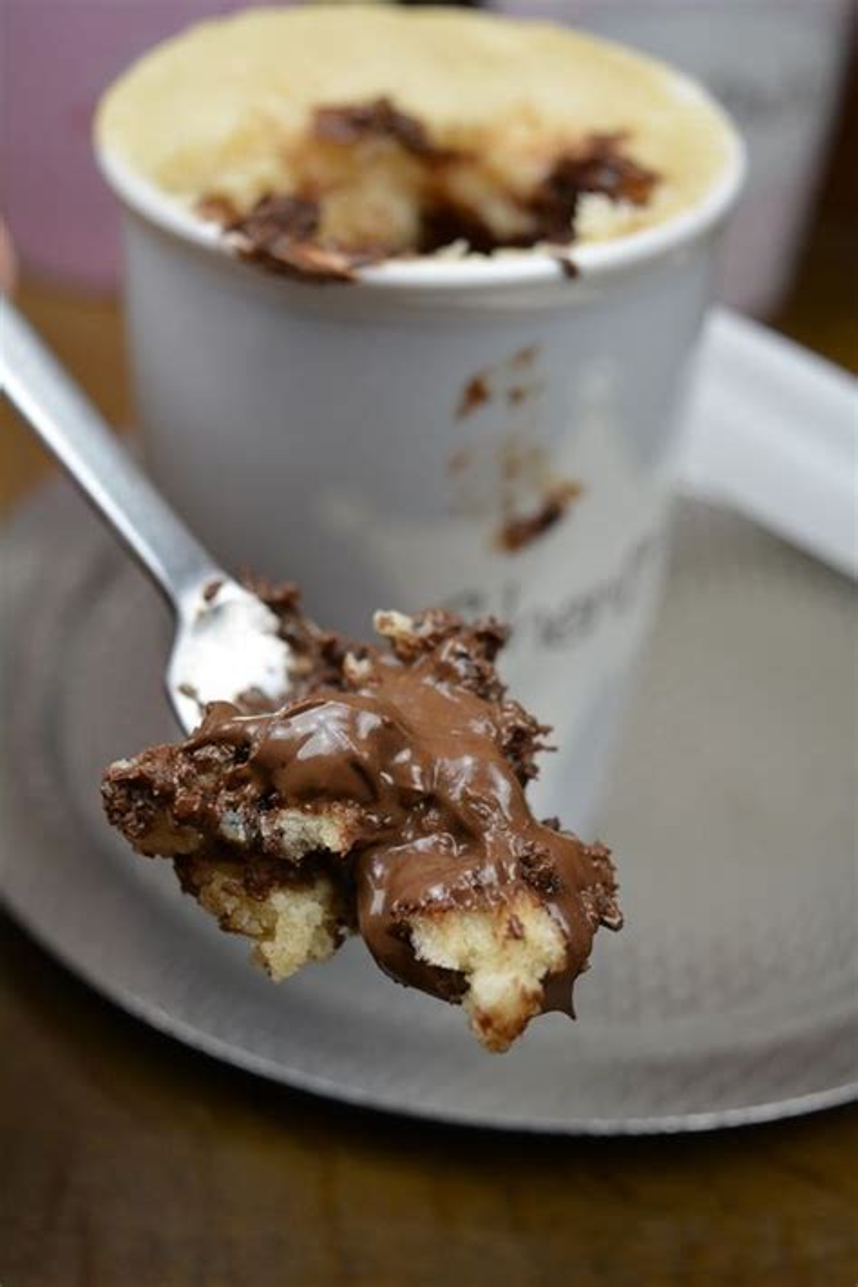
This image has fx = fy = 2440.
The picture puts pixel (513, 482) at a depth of 33.4 centimetres.
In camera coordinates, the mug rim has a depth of 31.4 centimetres.
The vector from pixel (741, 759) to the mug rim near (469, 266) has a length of 12.3 centimetres.
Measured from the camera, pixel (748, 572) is 45.0 centimetres away.
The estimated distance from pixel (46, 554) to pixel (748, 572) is 12.8 centimetres.
